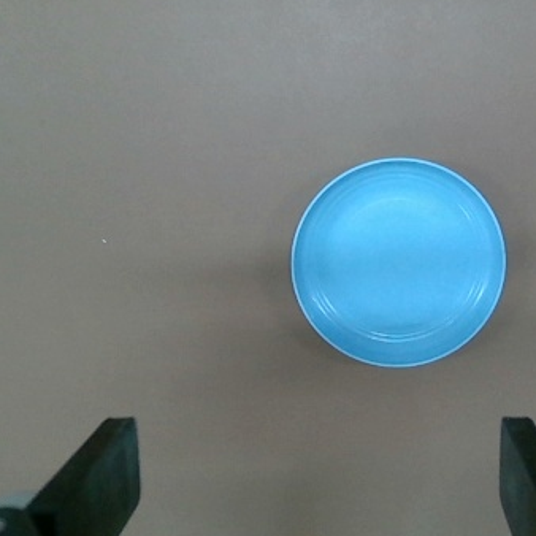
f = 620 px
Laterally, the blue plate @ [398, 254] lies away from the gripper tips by 4.6 centimetres to the right.
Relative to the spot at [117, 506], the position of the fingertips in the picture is higher.
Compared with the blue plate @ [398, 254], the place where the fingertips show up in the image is lower.
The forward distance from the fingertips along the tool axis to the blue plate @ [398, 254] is 41.8 centimetres.
